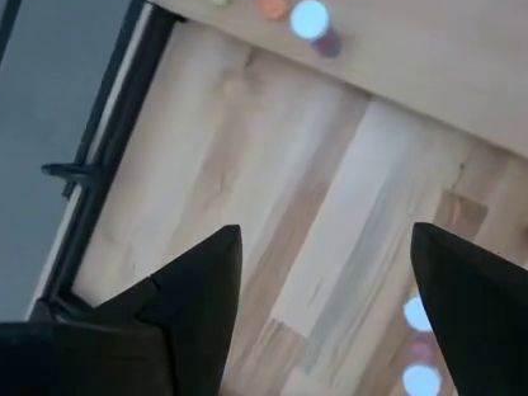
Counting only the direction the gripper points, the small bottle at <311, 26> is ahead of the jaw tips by 8 inches.
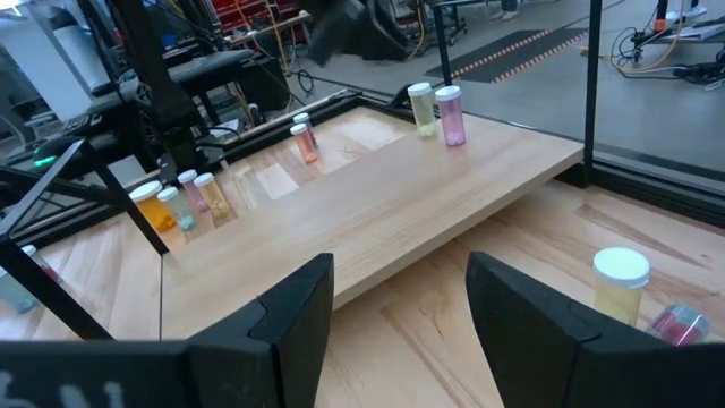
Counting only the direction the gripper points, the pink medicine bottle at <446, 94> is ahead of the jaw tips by 12 inches.
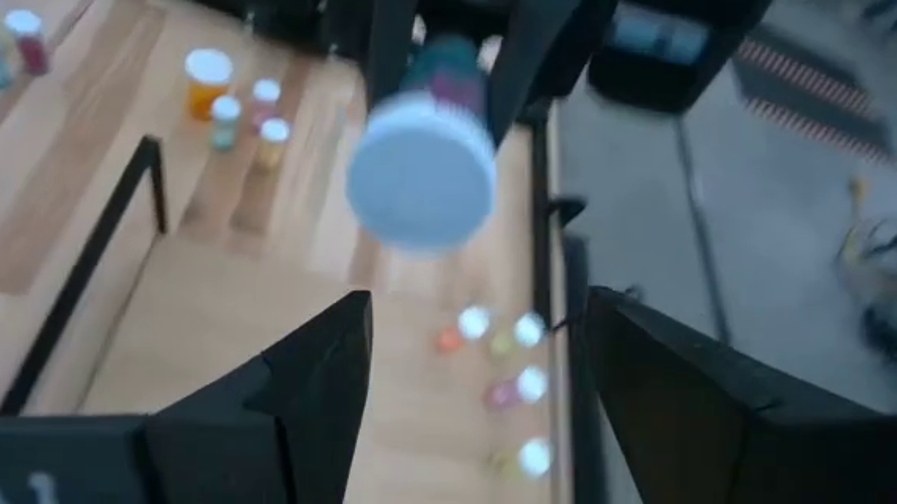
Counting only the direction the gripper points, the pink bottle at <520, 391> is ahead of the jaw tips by 11 inches.
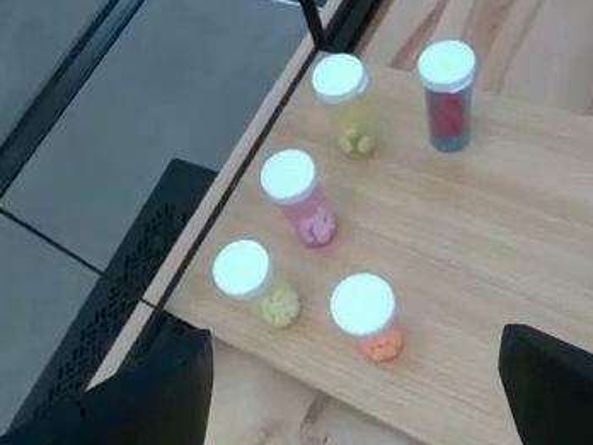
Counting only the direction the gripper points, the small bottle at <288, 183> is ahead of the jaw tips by 6 inches.
